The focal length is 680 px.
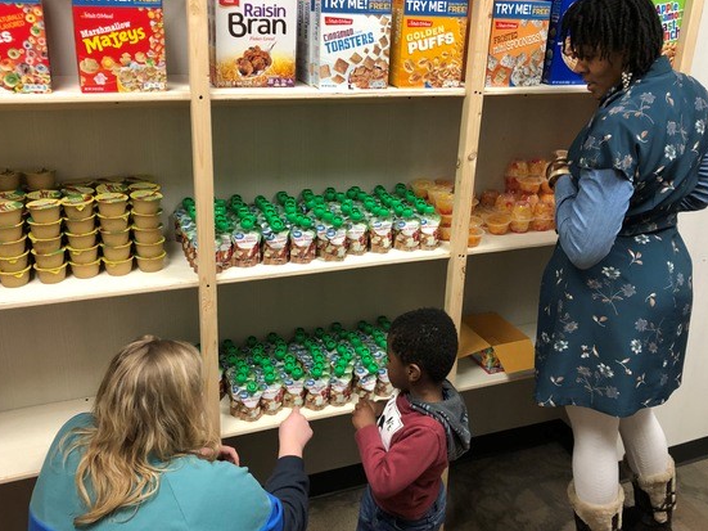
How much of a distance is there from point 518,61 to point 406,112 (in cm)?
41

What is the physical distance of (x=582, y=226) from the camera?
1678 mm

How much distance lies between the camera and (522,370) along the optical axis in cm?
234

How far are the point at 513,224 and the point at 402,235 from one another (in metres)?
0.45

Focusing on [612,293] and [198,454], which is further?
[612,293]

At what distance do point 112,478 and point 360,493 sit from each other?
154cm

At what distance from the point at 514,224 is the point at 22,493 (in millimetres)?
1767

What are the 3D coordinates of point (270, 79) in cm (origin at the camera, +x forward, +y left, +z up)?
(174, 21, 48)

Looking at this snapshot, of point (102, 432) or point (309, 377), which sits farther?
point (309, 377)

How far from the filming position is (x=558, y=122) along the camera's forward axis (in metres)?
2.44

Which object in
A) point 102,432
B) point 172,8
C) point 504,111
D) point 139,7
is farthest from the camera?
point 504,111

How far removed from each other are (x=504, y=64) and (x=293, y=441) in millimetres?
1185

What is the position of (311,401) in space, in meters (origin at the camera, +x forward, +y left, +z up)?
(2.08, 0.13, -0.41)

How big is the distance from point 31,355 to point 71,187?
0.56 m

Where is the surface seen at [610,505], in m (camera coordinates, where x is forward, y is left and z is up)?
(2.05, -0.77, -0.72)

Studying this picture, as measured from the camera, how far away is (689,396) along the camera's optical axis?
2675 millimetres

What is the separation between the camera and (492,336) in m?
2.41

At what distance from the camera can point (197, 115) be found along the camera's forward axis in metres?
1.63

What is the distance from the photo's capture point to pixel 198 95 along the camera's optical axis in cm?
161

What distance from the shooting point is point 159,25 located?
1.60 metres

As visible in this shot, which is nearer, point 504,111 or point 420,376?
point 420,376

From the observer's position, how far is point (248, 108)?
2.02m

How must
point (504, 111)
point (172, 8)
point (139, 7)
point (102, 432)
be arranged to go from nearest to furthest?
point (102, 432)
point (139, 7)
point (172, 8)
point (504, 111)
